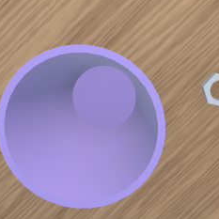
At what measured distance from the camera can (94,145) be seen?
0.696 ft

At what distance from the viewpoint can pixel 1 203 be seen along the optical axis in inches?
10.23

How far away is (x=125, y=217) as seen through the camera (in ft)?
0.836

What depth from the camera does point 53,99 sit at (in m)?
0.203

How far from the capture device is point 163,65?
9.26 inches

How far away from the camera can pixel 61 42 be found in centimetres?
23.8

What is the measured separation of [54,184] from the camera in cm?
16.1

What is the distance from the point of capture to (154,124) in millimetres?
154

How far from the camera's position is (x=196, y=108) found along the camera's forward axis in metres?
0.238
